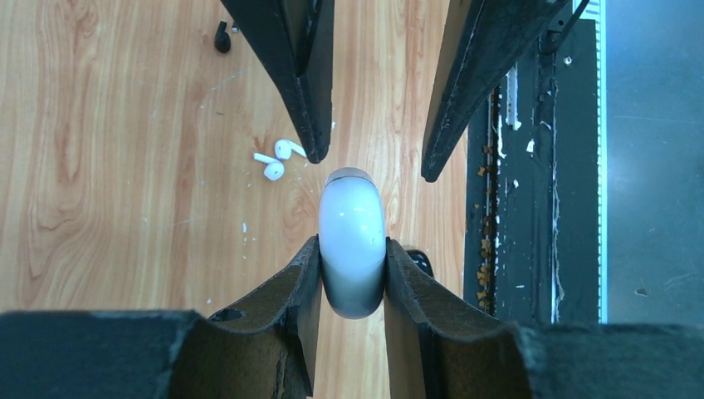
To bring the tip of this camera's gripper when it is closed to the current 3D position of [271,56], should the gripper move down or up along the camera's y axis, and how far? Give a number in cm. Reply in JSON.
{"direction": "up", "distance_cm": 5.5}

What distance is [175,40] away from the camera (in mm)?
324

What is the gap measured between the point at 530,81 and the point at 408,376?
38.7cm

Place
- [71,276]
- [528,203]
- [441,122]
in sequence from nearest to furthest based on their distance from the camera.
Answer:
[441,122] < [71,276] < [528,203]

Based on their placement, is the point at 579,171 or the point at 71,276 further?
the point at 579,171

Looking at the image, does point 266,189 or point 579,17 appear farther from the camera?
point 579,17

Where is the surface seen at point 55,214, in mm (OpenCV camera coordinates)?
(-254, 10, 297)

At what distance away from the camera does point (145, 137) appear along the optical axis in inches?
12.35

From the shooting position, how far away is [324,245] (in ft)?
0.386

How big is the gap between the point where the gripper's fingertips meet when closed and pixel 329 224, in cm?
3.7

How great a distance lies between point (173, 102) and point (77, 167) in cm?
9.7

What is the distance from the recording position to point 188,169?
31.8cm

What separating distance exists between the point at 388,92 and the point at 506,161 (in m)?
0.141

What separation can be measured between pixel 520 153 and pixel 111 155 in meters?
0.390

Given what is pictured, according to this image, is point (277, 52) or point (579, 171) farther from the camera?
point (579, 171)

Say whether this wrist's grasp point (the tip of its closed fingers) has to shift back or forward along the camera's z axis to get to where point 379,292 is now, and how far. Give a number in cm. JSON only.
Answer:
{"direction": "back", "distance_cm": 2.6}

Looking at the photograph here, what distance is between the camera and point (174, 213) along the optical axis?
12.33 inches

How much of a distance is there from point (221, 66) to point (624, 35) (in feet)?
1.458

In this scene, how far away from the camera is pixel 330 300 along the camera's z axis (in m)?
0.125

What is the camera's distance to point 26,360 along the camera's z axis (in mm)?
31

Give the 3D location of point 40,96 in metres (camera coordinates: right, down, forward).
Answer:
(-0.271, -0.090, 0.302)

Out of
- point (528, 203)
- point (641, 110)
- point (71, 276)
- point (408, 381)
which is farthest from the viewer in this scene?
point (641, 110)

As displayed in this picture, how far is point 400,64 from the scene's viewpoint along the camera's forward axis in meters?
0.359

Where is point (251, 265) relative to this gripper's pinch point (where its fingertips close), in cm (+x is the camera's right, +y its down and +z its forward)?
(-9.4, 3.9, 17.2)

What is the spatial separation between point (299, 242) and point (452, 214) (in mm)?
152

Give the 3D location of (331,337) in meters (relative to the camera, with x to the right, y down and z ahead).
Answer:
(-0.025, 0.123, 0.329)

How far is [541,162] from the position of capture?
377 mm
